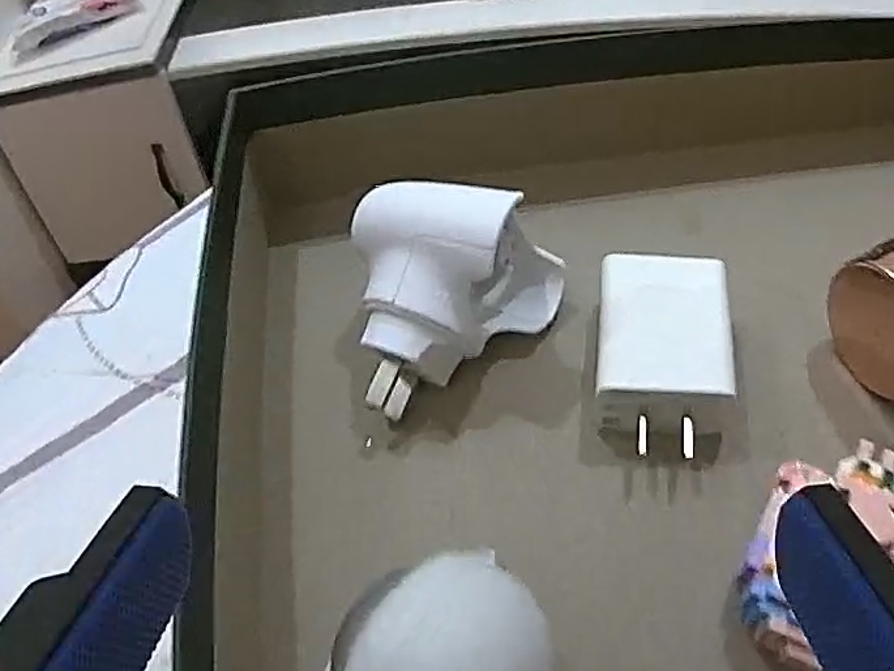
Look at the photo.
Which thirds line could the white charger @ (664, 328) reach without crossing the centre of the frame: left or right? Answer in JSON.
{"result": "right"}
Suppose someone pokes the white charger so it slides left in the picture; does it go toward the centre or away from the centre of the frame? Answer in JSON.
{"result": "toward the centre"}
